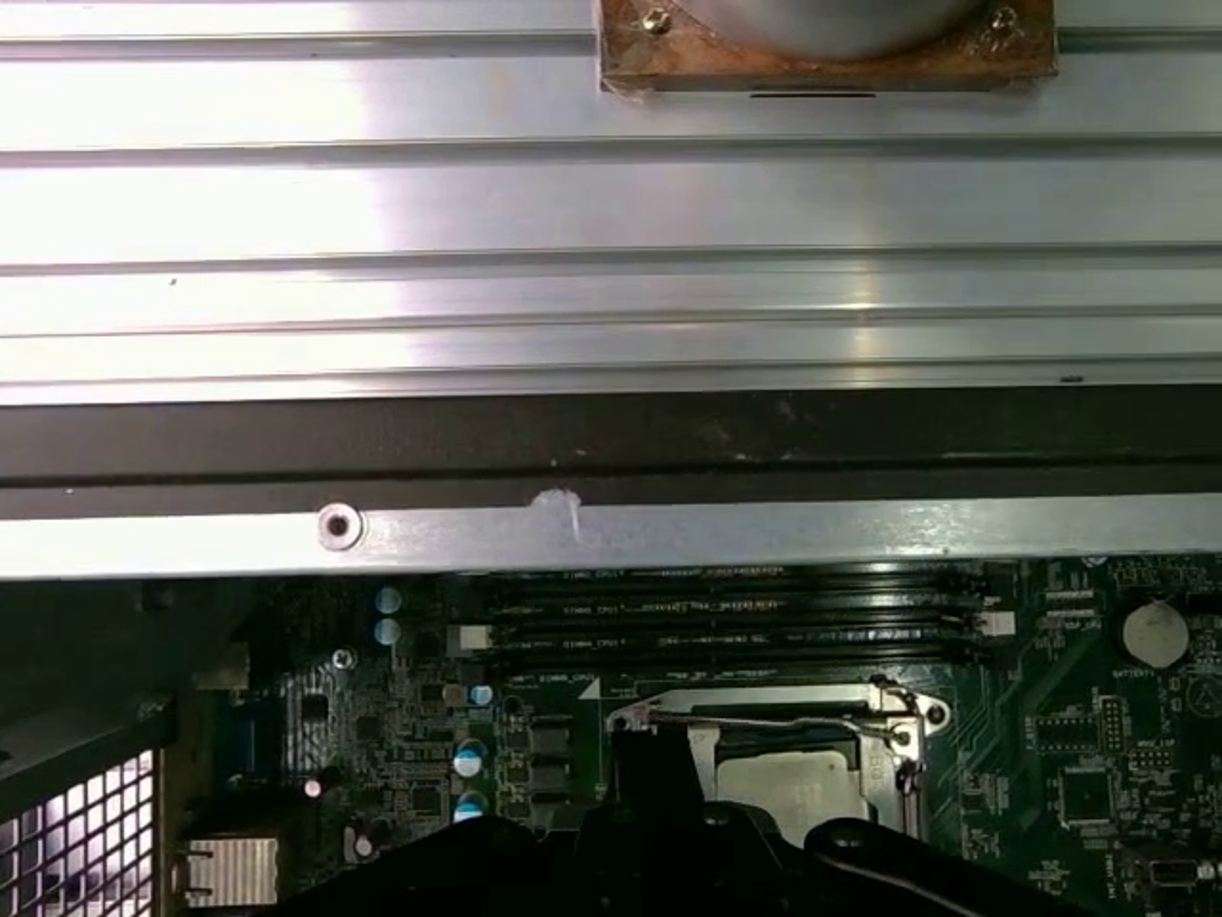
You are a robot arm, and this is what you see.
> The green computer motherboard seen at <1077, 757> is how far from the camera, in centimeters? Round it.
23
